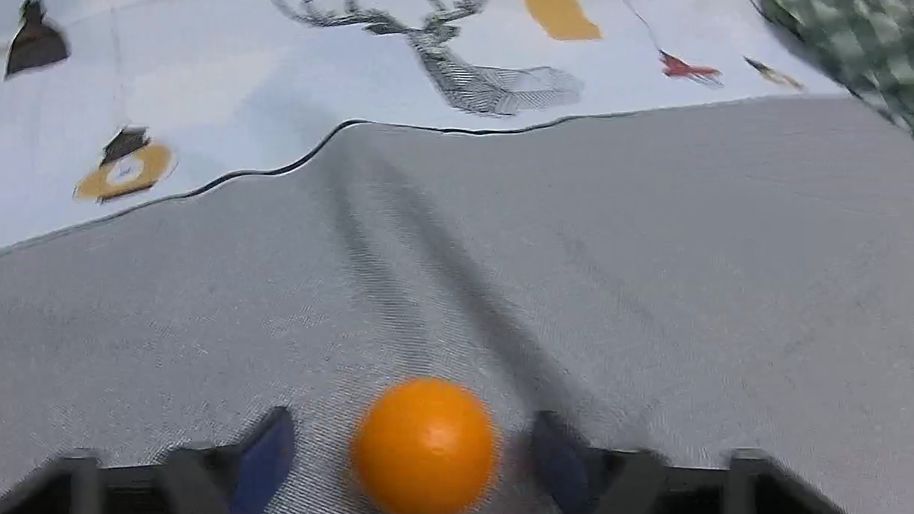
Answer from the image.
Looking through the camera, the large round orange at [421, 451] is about 0.109 m away.
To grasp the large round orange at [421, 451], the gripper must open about 0.032 m.
